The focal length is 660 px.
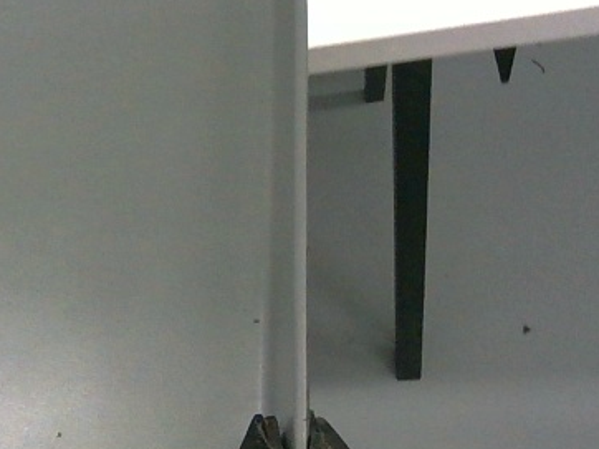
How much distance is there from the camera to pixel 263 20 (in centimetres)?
15.0

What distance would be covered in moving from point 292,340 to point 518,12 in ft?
1.18

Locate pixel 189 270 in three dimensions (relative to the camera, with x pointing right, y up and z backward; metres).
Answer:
(-0.020, -0.009, -0.122)

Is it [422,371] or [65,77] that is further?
[422,371]

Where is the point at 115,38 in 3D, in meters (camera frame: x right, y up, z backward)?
(-0.042, 0.043, -0.154)

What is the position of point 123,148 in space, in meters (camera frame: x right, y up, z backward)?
(-0.037, 0.016, -0.138)

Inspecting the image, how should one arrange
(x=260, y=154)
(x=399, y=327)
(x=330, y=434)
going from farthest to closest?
(x=399, y=327) > (x=260, y=154) > (x=330, y=434)

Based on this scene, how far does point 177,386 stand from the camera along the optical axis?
11.1cm

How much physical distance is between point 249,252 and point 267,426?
0.04 meters

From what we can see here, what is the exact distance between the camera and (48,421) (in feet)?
0.36

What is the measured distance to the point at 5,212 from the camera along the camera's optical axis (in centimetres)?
13.4

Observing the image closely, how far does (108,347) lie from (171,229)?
0.03m

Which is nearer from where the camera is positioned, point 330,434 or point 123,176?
point 330,434

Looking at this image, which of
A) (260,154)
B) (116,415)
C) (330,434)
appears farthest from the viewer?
(260,154)

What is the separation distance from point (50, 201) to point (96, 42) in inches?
1.67

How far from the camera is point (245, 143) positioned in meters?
0.14

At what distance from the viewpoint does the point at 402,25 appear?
1.393 feet

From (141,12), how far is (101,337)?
80 millimetres

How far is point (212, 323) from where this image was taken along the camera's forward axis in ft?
0.38

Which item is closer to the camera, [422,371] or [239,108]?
[239,108]

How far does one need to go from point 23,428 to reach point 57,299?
25 mm

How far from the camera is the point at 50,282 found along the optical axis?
0.408ft

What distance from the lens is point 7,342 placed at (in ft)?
0.39
